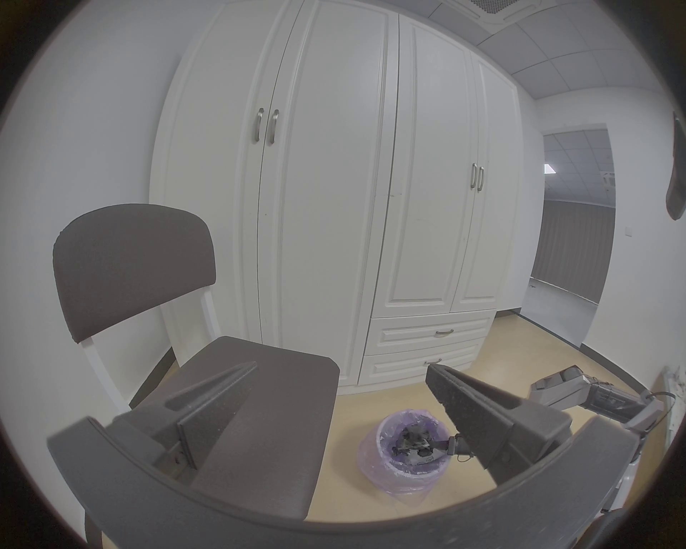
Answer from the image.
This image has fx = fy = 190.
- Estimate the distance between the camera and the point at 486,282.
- 0.780m
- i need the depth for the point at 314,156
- 0.484m
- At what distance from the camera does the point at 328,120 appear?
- 0.457m
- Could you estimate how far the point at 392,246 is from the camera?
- 0.617m
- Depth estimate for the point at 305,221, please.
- 0.536m
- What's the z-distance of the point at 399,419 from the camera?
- 0.476m
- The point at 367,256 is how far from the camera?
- 0.609m
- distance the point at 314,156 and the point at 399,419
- 0.843m
